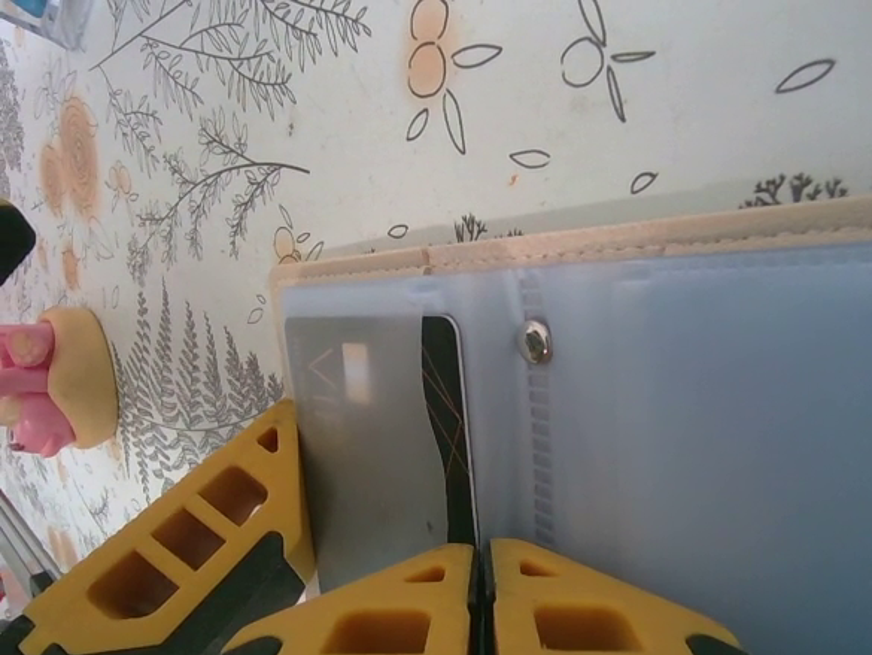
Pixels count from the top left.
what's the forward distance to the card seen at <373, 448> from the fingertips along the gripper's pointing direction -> About 3.2cm, forward only.
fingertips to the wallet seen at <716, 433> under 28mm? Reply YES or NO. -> NO
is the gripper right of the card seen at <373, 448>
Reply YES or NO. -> YES
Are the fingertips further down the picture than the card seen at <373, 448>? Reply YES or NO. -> YES.
